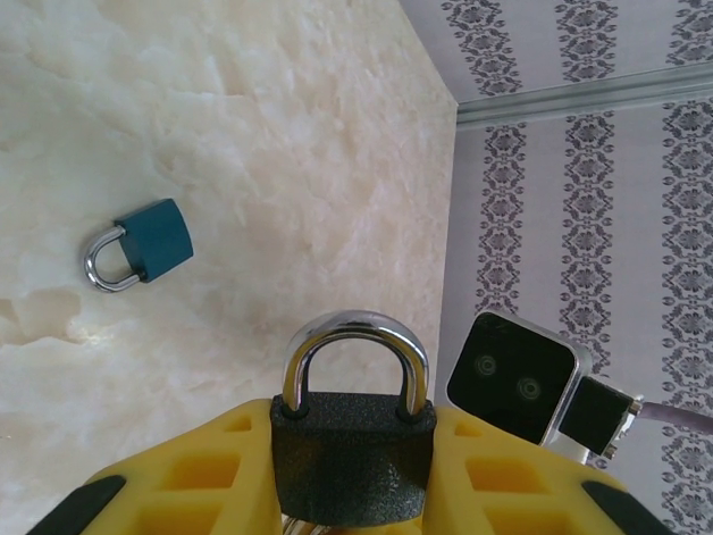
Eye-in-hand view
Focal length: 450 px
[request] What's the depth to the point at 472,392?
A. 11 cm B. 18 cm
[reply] B. 18 cm
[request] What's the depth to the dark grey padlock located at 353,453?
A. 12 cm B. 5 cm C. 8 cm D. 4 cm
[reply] C. 8 cm
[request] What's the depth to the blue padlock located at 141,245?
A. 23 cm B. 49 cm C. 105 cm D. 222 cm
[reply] A. 23 cm
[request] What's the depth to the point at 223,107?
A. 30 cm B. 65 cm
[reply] A. 30 cm
